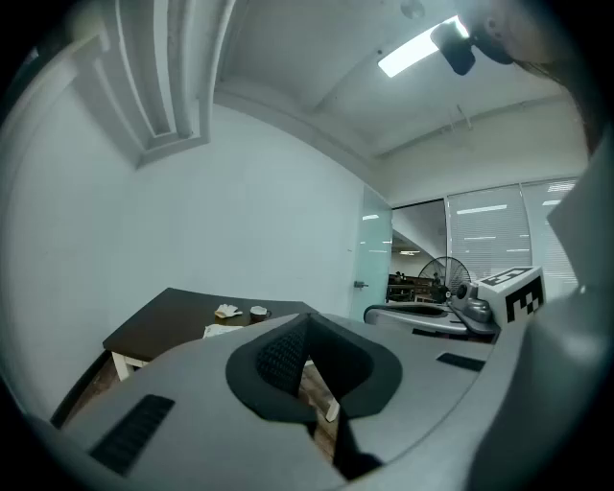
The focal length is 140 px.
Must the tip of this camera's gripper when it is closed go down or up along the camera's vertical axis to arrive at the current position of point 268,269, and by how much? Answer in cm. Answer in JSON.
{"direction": "down", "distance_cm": 18.9}

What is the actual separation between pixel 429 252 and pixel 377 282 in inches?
123.42

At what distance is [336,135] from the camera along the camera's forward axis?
2.193 metres

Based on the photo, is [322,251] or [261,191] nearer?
[261,191]

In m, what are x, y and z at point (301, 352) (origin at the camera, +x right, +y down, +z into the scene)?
(-0.005, 0.076, 0.089)

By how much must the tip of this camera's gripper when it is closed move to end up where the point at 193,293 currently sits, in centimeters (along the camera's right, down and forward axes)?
(-94.3, 34.3, 85.1)

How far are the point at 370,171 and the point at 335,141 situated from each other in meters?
0.966

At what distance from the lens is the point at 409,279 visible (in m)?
3.381

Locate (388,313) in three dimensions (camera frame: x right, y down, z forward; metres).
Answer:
(0.081, 0.070, 0.130)

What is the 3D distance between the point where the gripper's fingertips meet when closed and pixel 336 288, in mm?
1821

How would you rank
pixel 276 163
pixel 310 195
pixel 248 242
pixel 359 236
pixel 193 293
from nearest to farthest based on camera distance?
pixel 193 293
pixel 248 242
pixel 276 163
pixel 310 195
pixel 359 236

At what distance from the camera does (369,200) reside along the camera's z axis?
2.310 m

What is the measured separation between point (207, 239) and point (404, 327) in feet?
4.504

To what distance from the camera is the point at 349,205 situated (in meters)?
2.047

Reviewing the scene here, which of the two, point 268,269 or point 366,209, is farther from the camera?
point 366,209

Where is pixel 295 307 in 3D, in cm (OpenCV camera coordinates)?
(-12.7, 57.6, 127.2)

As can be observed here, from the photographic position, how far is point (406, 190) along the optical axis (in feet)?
7.954

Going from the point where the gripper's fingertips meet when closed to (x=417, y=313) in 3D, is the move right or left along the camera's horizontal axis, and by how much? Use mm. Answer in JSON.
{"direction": "right", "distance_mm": 125}

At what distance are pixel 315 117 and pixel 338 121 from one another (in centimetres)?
56.2

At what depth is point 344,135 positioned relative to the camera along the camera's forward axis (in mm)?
2307

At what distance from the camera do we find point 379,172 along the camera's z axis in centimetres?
285.8

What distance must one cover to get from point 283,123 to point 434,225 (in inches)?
178.77

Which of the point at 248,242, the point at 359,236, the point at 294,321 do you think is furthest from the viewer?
the point at 359,236

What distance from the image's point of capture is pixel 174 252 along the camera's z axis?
0.938 m

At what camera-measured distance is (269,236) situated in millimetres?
1393

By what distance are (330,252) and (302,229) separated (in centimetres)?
47.6

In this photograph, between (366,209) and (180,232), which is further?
(366,209)
